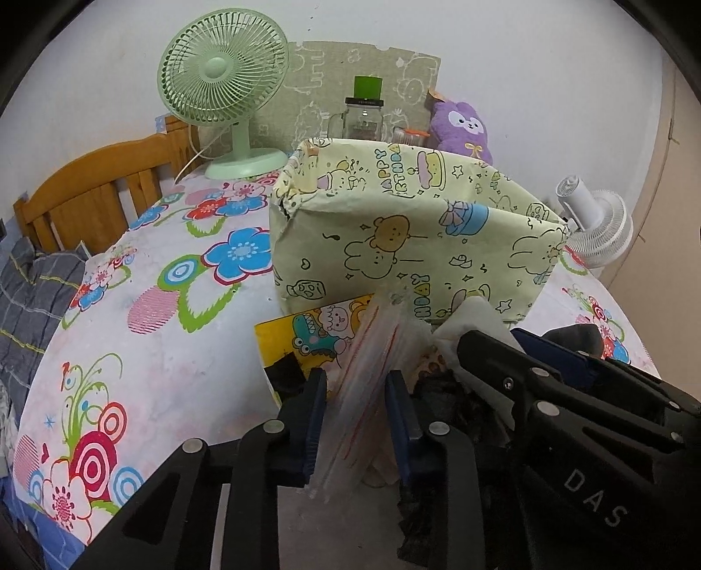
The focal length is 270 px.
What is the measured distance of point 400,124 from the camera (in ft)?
1.748

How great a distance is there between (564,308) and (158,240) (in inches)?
18.94

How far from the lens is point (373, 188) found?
259mm

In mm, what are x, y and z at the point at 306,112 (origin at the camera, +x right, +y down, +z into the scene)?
(-108, -444, 494)

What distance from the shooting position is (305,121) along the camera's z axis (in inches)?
20.07

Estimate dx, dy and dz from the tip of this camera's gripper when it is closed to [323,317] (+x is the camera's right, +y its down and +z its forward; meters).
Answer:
(-0.015, -0.029, 0.012)

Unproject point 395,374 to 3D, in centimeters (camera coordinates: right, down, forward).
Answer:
(1.8, 3.0, 11.4)

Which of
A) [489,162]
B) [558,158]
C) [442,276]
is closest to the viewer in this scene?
[442,276]

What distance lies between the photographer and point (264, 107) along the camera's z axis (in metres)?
0.468

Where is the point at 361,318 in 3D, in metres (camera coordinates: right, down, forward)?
(0.004, 0.007, 0.142)

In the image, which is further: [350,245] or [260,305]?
[260,305]

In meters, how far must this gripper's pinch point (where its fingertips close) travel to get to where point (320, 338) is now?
0.026

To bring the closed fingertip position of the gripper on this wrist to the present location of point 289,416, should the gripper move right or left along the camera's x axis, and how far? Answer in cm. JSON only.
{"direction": "left", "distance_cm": 2.2}

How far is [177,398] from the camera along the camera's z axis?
0.140m

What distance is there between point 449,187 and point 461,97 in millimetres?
472

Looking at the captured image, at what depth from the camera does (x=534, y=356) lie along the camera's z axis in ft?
0.402

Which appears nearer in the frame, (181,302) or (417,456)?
(417,456)

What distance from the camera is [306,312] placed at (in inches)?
5.63

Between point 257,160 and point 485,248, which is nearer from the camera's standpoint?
point 485,248

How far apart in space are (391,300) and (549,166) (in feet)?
2.856

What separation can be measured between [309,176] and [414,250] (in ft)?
0.465

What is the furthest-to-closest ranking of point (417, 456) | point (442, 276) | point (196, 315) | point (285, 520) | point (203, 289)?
1. point (203, 289)
2. point (196, 315)
3. point (442, 276)
4. point (285, 520)
5. point (417, 456)

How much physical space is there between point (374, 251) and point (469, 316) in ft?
0.218

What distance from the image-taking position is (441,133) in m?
0.475

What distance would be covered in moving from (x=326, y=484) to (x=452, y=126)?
0.627 metres

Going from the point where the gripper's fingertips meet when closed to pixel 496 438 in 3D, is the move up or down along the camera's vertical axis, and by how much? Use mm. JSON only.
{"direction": "down", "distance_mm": 28}

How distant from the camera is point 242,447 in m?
0.066
